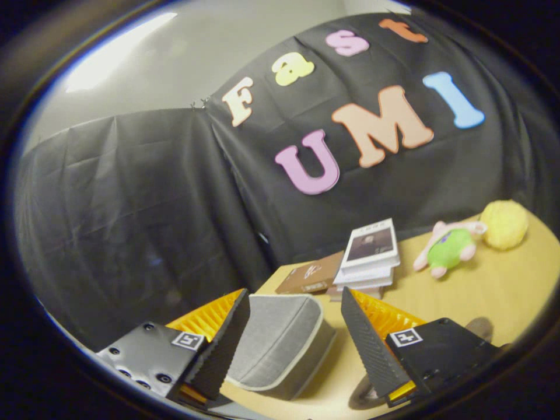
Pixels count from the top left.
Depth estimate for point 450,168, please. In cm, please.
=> Roughly 53.5cm
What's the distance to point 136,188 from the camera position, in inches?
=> Roughly 30.0in
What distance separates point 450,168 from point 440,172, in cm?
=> Roughly 5.3cm
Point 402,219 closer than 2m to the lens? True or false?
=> True
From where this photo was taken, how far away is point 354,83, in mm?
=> Roughly 646mm
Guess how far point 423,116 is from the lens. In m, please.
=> Roughly 0.534m
